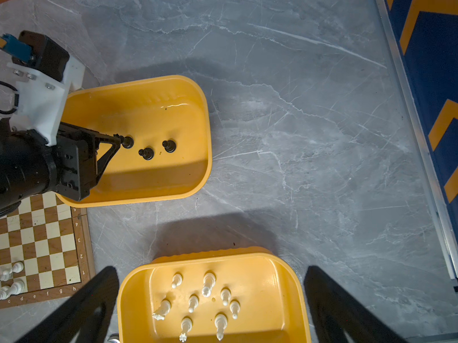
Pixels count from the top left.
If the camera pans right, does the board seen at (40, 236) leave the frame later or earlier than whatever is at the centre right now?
Earlier.
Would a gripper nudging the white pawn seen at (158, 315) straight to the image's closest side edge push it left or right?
Left.
